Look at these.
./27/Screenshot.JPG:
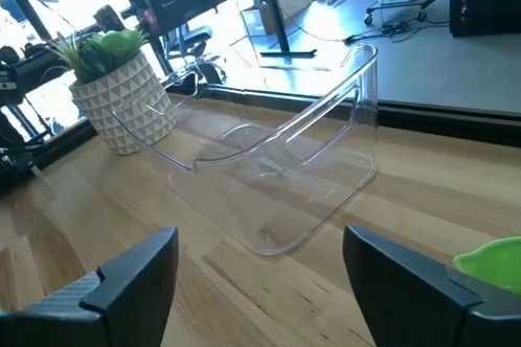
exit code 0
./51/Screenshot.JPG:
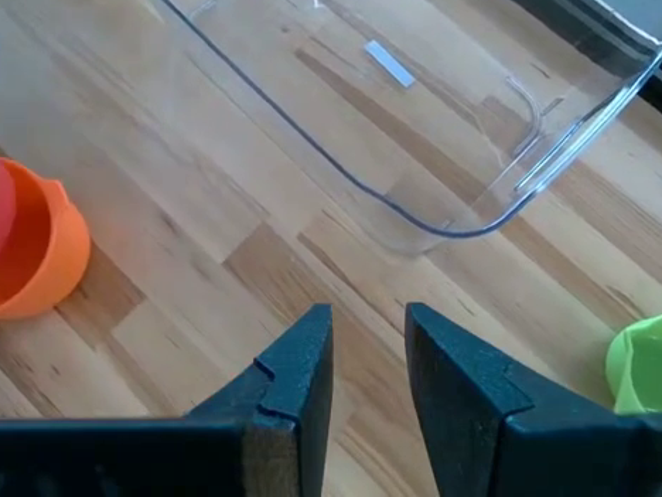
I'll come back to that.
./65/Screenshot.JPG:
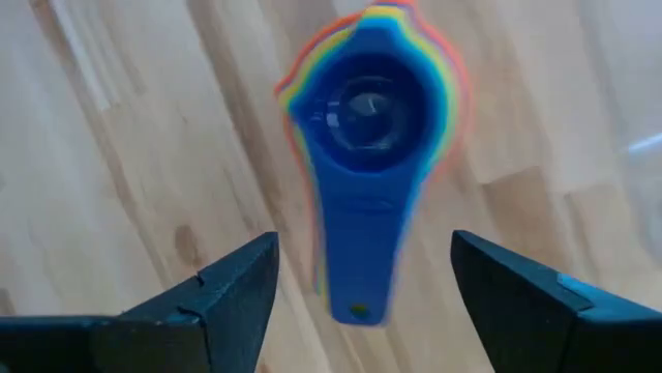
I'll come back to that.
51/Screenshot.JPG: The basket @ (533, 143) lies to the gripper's right.
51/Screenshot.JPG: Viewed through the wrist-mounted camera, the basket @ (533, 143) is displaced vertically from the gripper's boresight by 1.1 cm up.
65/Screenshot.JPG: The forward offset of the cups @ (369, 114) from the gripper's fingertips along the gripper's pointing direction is 5.3 cm.
